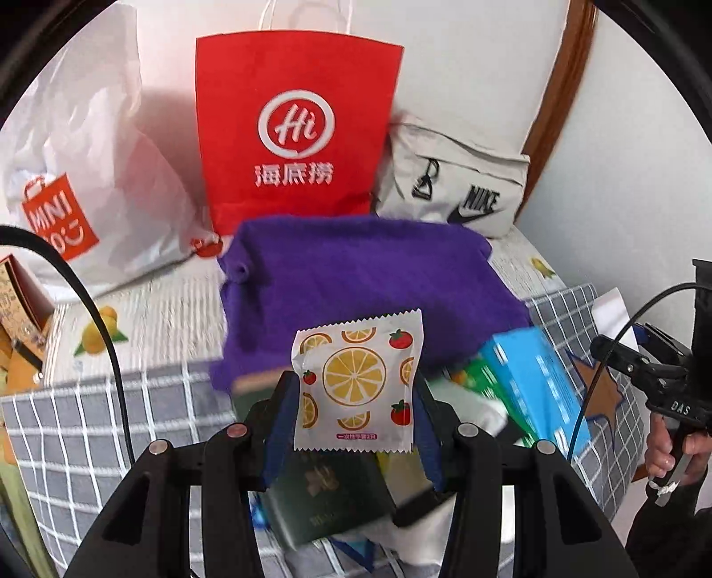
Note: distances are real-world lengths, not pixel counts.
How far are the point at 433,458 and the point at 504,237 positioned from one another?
0.567 meters

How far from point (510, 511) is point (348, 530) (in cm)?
13.1

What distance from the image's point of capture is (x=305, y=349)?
124 mm

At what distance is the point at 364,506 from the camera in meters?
0.137

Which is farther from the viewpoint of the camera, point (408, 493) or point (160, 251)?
point (160, 251)

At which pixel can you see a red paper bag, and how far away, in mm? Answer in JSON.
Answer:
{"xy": [293, 130], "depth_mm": 257}

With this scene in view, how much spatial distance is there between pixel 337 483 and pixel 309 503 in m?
0.022

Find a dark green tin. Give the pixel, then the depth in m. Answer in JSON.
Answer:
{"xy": [329, 494], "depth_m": 0.138}

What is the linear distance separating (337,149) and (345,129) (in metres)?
0.028

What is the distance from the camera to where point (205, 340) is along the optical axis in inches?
9.95

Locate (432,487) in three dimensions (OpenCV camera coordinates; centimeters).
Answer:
(6.2, 13.5, 16.9)

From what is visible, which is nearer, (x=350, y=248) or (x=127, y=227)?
(x=127, y=227)

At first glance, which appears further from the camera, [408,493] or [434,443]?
[408,493]

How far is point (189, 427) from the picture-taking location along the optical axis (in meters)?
0.187

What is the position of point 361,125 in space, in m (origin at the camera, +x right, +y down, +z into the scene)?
(0.013, -0.219, 0.273)

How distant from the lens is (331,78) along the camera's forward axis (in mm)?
217

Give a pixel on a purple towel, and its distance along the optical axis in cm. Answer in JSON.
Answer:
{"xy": [356, 280], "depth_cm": 33.0}

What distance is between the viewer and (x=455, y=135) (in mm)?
340

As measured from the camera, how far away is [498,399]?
228mm

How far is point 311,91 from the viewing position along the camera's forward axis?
8.83 inches

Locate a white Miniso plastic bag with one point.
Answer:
(85,187)
